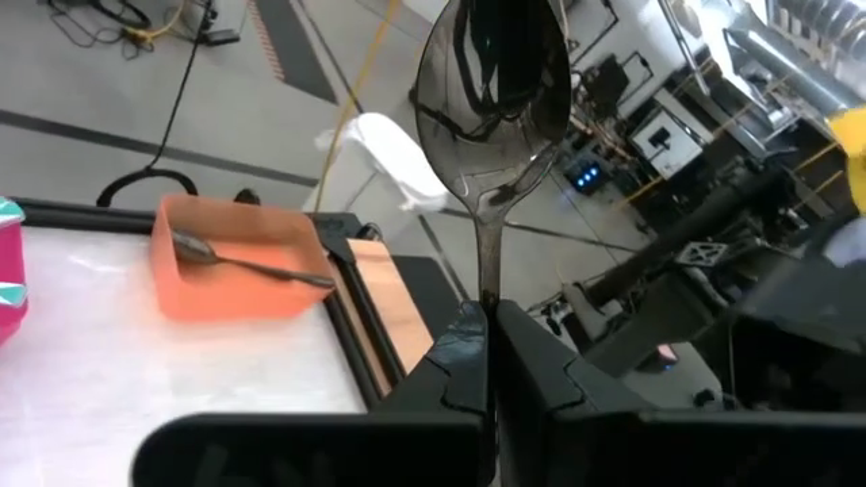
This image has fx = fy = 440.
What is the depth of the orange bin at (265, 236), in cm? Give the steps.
True size ~ 13.8 cm
Opposite edges: (241, 204), (241, 318)
Apparent size = 318 - 204 = 114 px
Depth = focal length * true size / apparent size = 440 * 13.8 / 114 = 53.3 cm
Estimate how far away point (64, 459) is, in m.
0.326
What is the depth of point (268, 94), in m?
2.532
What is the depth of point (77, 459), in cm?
33.1
